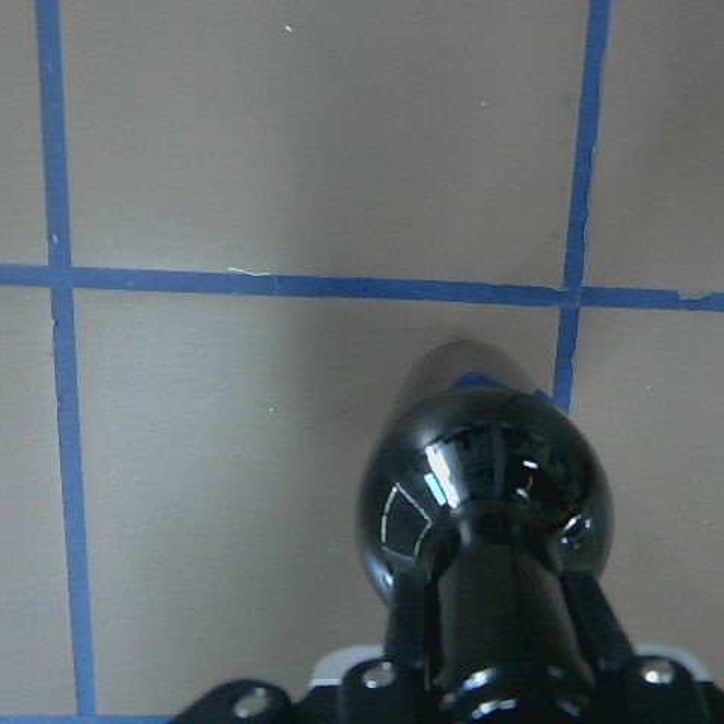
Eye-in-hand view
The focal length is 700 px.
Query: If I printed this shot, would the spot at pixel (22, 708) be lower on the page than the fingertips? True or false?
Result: True.
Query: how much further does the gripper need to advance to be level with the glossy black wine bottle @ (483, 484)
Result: 2.1 centimetres.
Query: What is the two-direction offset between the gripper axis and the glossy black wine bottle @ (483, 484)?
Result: 0.1 centimetres left, 2.5 centimetres up.
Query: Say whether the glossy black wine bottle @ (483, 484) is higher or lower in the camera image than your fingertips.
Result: Higher.
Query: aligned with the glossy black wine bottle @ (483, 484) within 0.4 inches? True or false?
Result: False.
